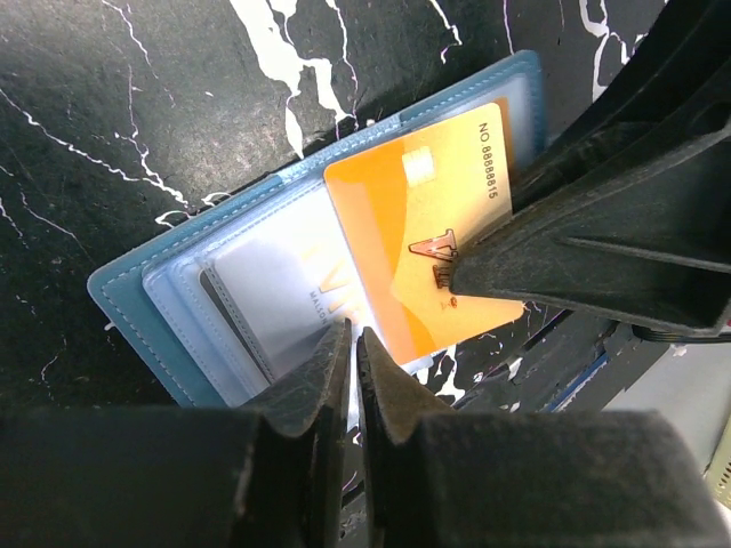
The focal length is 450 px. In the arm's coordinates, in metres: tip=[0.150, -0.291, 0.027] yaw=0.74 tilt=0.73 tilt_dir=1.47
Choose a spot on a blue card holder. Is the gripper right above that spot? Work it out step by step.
Blue card holder: pixel (149, 291)
Spot straight below the gripper: (331, 317)
Offset right in the image ~ -0.058 m
Offset up in the image ~ 0.027 m
Image right, in the arm's axes = (cos(yaw), sin(yaw)) = (cos(0.74), sin(0.74)) = (0.738, 0.674)
Image up, in the arm's axes = (-sin(yaw), cos(yaw)) = (-0.674, 0.738)
Move = offset right * image right + offset up * image up = -0.058 * (0.738, 0.674) + 0.027 * (-0.674, 0.738) = (-0.061, -0.019) m
New position = tip + move = (0.150, -0.291) + (-0.061, -0.019) = (0.089, -0.310) m
Length of the move = sqrt((-0.061)**2 + (-0.019)**2) = 0.064 m
Lined up (within 0.02 m)? 0.064 >= 0.02, so no
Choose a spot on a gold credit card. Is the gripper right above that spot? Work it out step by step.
Gold credit card: pixel (412, 196)
Spot straight below the gripper: (331, 317)
Offset right in the image ~ 0.018 m
Offset up in the image ~ 0.045 m
Image right, in the arm's axes = (cos(yaw), sin(yaw)) = (cos(0.74), sin(0.74)) = (0.738, 0.674)
Image up, in the arm's axes = (-sin(yaw), cos(yaw)) = (-0.674, 0.738)
Move = offset right * image right + offset up * image up = 0.018 * (0.738, 0.674) + 0.045 * (-0.674, 0.738) = (-0.017, 0.045) m
New position = tip + move = (0.150, -0.291) + (-0.017, 0.045) = (0.133, -0.246) m
Length of the move = sqrt((-0.017)**2 + 0.045**2) = 0.048 m
Lined up (within 0.02 m)? 0.048 >= 0.02, so no
